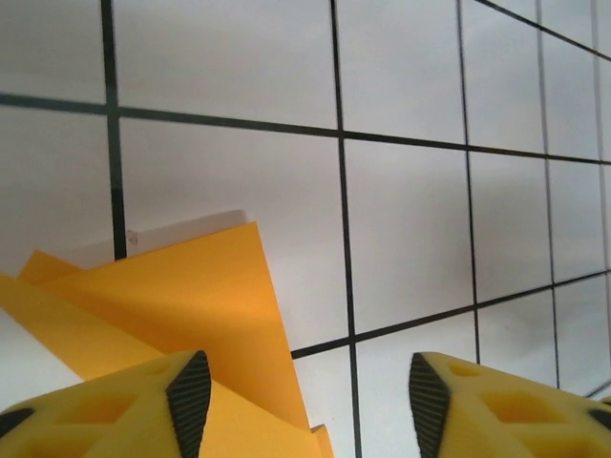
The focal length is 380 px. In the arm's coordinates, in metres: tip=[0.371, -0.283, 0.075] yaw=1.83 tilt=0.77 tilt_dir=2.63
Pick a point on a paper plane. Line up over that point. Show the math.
Paper plane: pixel (181, 305)
Where the gripper would land: (215, 326)
Error right in the image ≈ -0.013 m
Error up in the image ≈ 0.009 m
Image right, in the arm's axes = (cos(yaw), sin(yaw)) = (cos(1.83), sin(1.83)) = (-0.256, 0.967)
Image up, in the arm's axes = (-sin(yaw), cos(yaw)) = (-0.967, -0.256)
Move = error right × image right + error up × image up = -0.013 × (-0.256, 0.967) + 0.009 × (-0.967, -0.256) = (-0.005, -0.015) m
New position = tip + move = (0.371, -0.283) + (-0.005, -0.015) = (0.366, -0.298) m
Distance to move = √((-0.005)² + (-0.015)²) = 0.016 m
Already lined up (within 0.02 m)? 0.016 < 0.02, so yes
